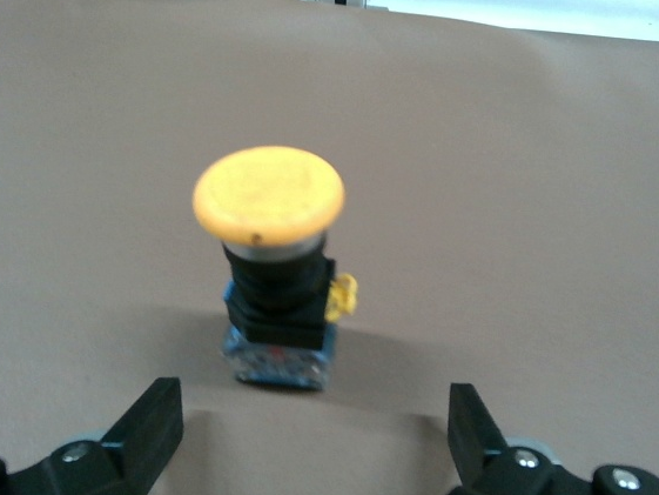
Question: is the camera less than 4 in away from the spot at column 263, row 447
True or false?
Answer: False.

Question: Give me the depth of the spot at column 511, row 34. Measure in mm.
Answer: 395 mm, roughly.

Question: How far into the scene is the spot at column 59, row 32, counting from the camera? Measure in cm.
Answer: The spot at column 59, row 32 sits about 37.1 cm away.

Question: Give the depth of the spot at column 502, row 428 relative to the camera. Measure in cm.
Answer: That's 14.8 cm.

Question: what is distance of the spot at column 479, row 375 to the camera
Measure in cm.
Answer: The camera is 16.1 cm from the spot at column 479, row 375.

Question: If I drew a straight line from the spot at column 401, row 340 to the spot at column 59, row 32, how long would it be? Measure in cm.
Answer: approx 37.8 cm

